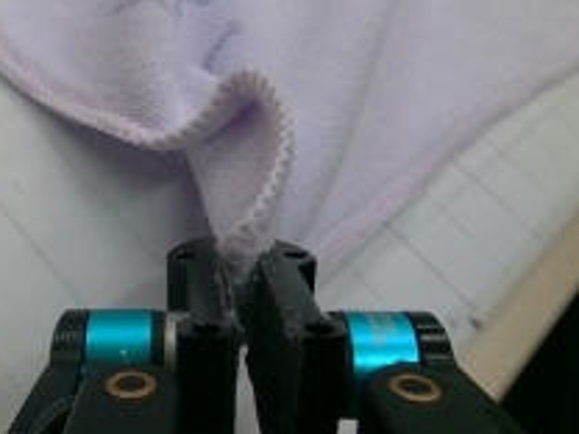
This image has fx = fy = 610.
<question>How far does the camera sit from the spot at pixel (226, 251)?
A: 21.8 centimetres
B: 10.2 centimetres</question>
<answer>B</answer>
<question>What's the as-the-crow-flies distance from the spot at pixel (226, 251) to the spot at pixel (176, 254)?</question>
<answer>0.9 centimetres</answer>
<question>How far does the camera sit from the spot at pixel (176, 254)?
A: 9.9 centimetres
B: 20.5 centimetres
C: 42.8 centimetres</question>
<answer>A</answer>
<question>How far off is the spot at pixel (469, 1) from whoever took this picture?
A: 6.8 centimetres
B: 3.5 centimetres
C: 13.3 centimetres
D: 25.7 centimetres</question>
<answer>D</answer>
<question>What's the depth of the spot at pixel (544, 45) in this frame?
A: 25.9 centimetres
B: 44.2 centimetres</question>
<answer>A</answer>
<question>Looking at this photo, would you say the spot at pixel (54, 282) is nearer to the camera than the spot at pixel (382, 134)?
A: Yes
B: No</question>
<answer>A</answer>
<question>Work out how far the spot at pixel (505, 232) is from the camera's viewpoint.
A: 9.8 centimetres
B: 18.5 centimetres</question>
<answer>B</answer>
